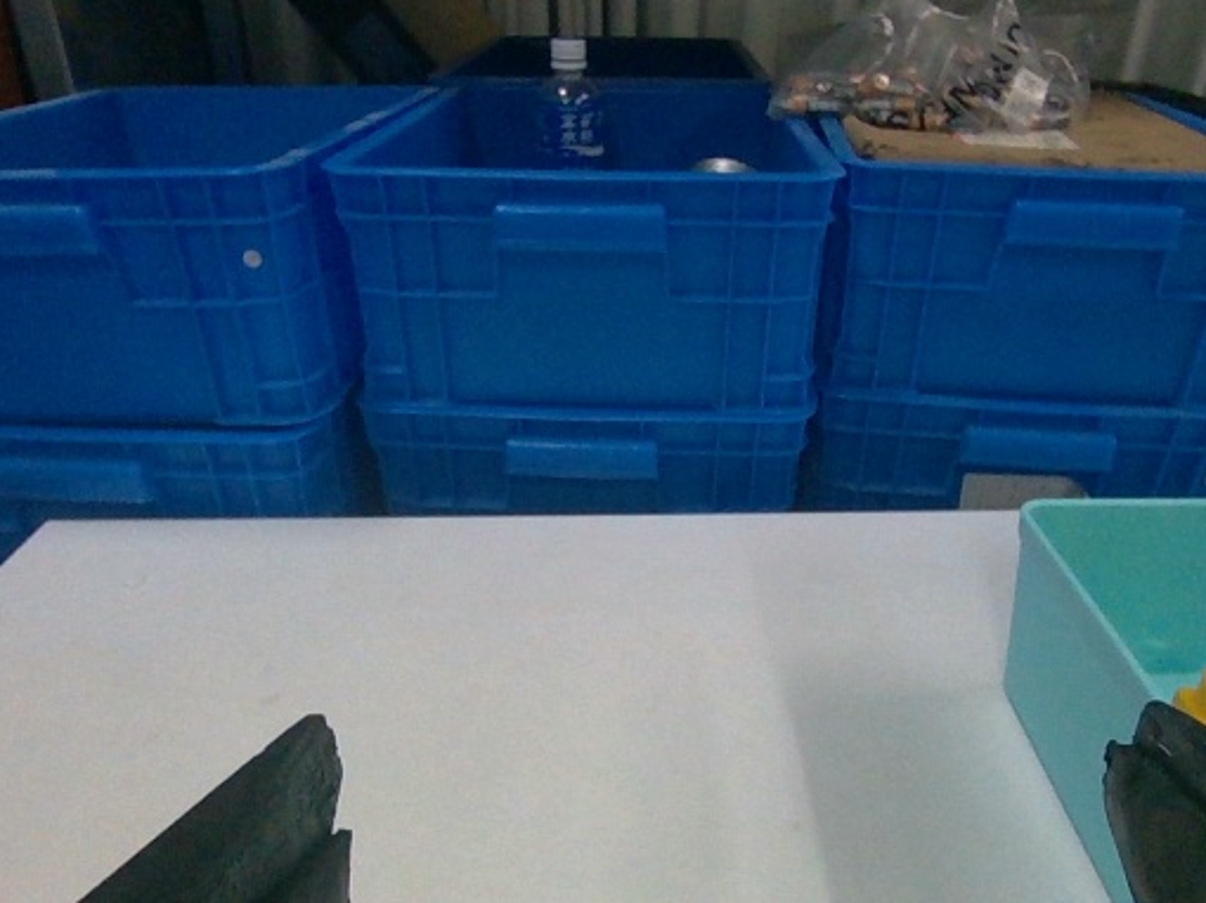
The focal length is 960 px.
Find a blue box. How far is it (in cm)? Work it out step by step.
Location: (646, 287)
Edges: (350, 244), (820, 249)
Apparent size = √((820 - 350)² + (249 - 244)²) = 470 px
Physical size ≈ 29.2 cm
Depth = focal length · physical size / apparent size = 960 · 29.2 / 470 = 59.6 cm
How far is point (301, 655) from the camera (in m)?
0.508
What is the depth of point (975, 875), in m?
0.385
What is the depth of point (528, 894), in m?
0.378
